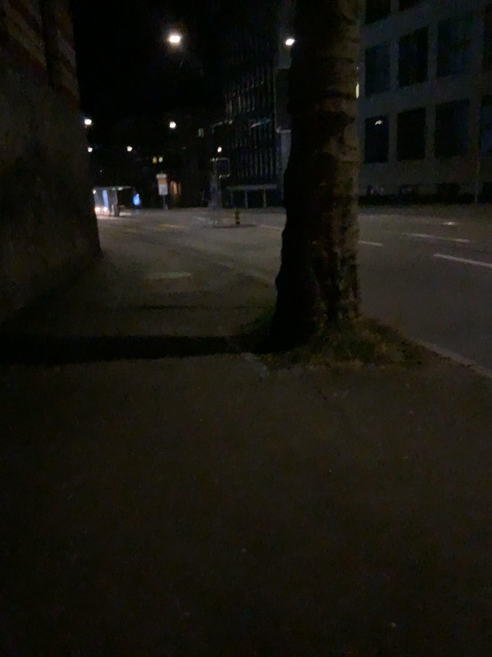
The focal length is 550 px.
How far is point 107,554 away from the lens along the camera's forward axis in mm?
2311

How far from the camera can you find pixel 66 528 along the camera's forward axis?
2.49 metres

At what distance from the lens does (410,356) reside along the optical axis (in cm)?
469

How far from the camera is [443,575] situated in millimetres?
2178

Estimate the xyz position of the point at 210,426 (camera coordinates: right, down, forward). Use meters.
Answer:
(-0.22, 0.67, 3.53)

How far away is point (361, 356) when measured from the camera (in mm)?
4594

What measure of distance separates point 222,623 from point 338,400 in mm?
2122

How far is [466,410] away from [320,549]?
1.89 m

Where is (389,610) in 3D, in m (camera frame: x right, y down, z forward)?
(0.53, 1.05, 1.99)

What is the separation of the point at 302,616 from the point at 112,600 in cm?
71

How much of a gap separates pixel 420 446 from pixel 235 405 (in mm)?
1260

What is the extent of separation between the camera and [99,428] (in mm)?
3512

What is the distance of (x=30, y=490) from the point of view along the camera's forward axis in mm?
2824

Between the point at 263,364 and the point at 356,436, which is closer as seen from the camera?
the point at 356,436

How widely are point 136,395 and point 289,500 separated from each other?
5.63ft

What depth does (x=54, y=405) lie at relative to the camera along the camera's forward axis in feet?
12.8

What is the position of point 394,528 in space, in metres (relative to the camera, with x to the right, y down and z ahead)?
(0.67, 0.93, 2.47)

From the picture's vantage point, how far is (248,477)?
292cm

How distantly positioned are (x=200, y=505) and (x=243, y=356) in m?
2.27
